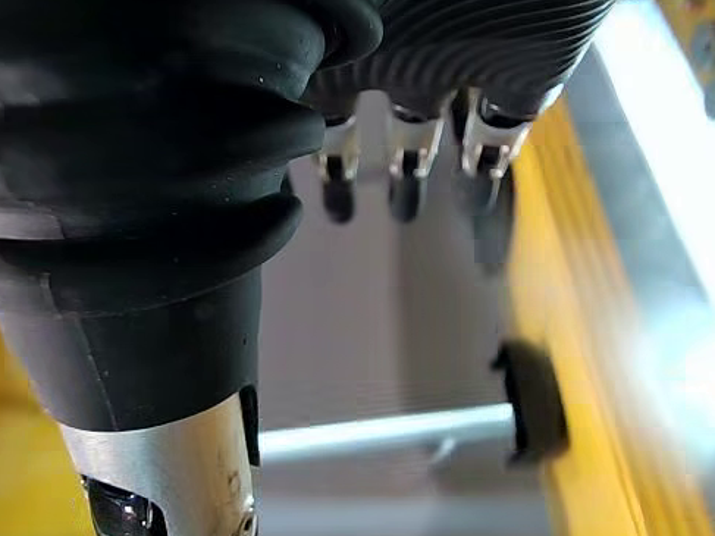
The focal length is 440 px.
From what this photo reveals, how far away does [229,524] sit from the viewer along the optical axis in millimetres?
116

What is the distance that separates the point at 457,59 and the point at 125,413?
0.111 metres

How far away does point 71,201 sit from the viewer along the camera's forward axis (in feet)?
0.207

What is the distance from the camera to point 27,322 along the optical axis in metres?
0.080

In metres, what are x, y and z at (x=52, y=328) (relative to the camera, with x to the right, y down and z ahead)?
(-0.057, 0.011, 0.081)

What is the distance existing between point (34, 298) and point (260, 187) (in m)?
0.040

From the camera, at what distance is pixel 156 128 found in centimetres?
6.2

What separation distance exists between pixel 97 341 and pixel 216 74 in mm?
55

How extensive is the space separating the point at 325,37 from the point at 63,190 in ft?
0.156

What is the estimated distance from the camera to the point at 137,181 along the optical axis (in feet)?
0.208

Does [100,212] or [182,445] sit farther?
[182,445]

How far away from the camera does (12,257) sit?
6.8 cm

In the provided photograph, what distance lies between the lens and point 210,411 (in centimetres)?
9.9

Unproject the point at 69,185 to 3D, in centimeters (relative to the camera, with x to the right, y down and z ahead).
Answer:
(-4.1, -1.2, 6.2)

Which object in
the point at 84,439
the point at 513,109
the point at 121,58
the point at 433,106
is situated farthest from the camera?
the point at 433,106

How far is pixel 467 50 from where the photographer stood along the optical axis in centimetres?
10.6

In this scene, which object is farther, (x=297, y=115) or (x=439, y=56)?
(x=439, y=56)

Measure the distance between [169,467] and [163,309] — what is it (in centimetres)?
4.3

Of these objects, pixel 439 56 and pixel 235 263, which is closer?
pixel 235 263

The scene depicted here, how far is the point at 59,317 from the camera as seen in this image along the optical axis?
7.6 cm

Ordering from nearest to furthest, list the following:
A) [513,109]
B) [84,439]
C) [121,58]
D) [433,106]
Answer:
1. [121,58]
2. [84,439]
3. [513,109]
4. [433,106]

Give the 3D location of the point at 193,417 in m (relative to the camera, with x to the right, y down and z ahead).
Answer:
(-0.037, 0.034, 0.097)
